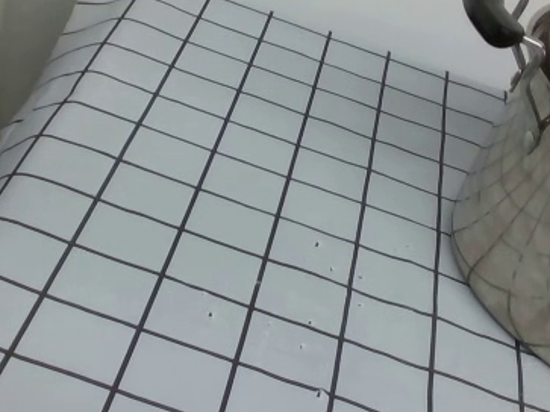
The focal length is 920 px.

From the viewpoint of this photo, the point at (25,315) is 16.7 inches away.
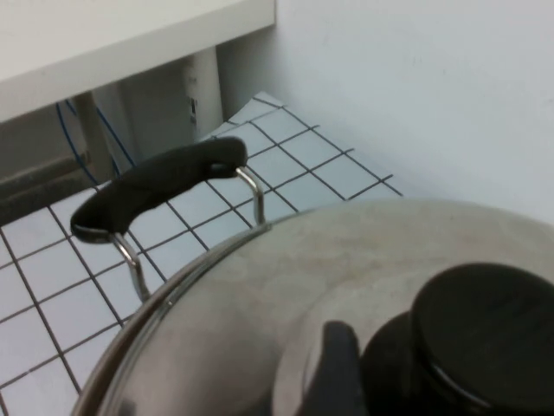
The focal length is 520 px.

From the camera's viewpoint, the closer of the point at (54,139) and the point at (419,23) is the point at (419,23).
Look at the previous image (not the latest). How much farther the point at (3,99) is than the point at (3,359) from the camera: 16.2 inches.
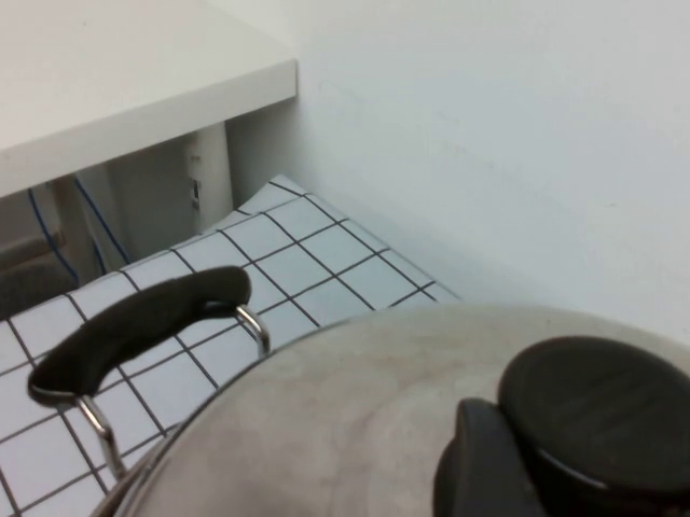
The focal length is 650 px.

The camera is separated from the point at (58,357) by 7.7 inches.
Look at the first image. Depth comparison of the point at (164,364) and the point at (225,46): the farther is the point at (225,46).
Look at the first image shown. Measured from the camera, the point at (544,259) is 19.6 inches away.
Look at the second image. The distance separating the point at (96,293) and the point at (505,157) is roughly 12.6 inches.
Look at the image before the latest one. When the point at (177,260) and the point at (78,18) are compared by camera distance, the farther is the point at (78,18).
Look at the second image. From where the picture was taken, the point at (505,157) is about 15.6 inches away.
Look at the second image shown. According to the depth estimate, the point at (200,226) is 16.0 inches from the camera.
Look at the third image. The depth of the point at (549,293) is 17.3 inches.
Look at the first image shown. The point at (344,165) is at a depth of 24.6 inches.
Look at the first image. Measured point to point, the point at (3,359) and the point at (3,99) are 18.0 inches apart.
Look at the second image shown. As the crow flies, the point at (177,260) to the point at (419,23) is 10.2 inches.
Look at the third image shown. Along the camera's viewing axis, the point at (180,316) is 8.4 inches out.
